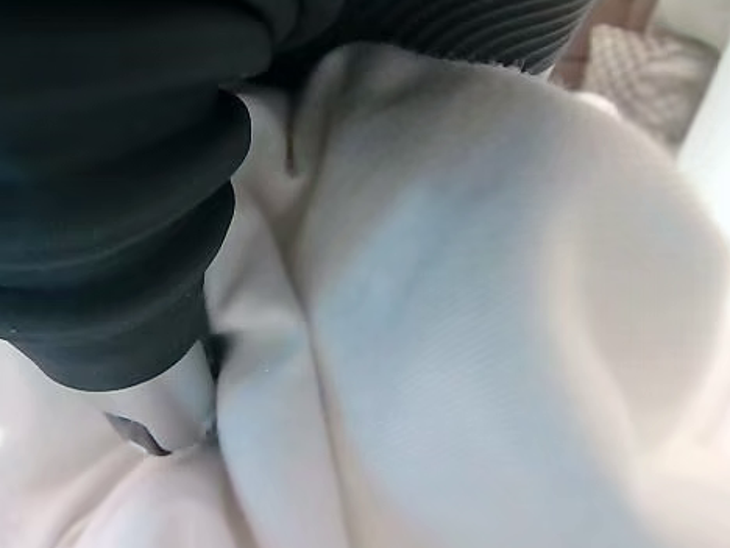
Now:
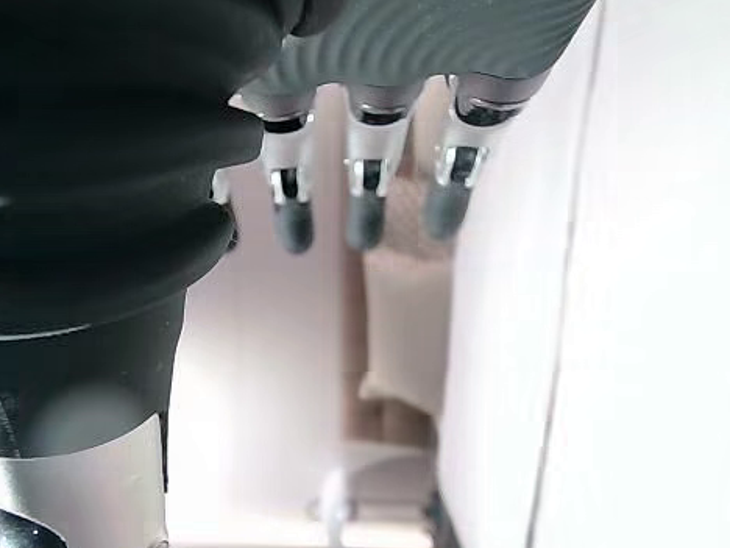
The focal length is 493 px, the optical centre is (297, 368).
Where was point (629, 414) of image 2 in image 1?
out of view
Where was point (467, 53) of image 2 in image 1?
moved
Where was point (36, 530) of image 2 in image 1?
on the gripper
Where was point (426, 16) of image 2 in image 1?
moved
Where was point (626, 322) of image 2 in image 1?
out of view
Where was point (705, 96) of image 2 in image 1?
out of view
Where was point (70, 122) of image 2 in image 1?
on the gripper
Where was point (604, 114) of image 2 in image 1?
out of view
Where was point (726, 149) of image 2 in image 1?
out of view
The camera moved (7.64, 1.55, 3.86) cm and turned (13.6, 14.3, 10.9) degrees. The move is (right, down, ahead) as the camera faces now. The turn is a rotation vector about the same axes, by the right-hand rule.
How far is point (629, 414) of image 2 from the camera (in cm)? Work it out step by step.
Match in image 1: out of view, so can't triangulate
Depth: about 60.6 cm
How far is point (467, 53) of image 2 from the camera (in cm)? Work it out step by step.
Match in image 1: it moved, so can't triangulate
Depth: about 9.0 cm
